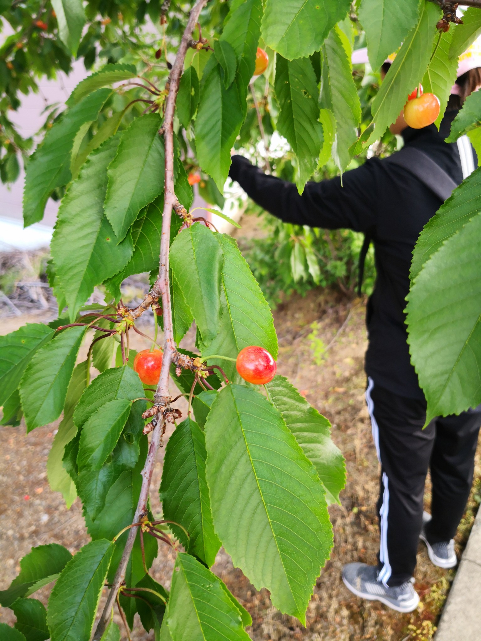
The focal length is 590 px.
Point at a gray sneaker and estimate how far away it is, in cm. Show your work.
Position in the image: (378, 589)
Opposite edges: (342, 571), (417, 605)
Span in the image = sqrt((417 - 342)^2 + (605 - 571)^2) = 82 px
Real span: about 25.8 cm
Distance = focal length * real span / span in the image = 590 * 25.8 / 82 = 185.6 cm
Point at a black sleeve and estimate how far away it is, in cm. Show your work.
Position in the image: (315, 197)
Opposite edges: (229, 175), (376, 204)
Span in the image = sqrt((376 - 229)^2 + (204 - 175)^2) = 150 px
Real span: about 43.4 cm
Distance = focal length * real span / span in the image = 590 * 43.4 / 150 = 170.7 cm
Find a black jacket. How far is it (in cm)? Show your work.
Position in the image: (377, 217)
Opposite edges: (352, 171), (416, 396)
Span in the image = sqrt((416 - 352)^2 + (396 - 171)^2) = 234 px
Real span: about 65.1 cm
Distance = focal length * real span / span in the image = 590 * 65.1 / 234 = 164.1 cm
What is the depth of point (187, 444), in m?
0.806
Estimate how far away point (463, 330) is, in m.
0.675
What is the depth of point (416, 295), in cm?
67.8
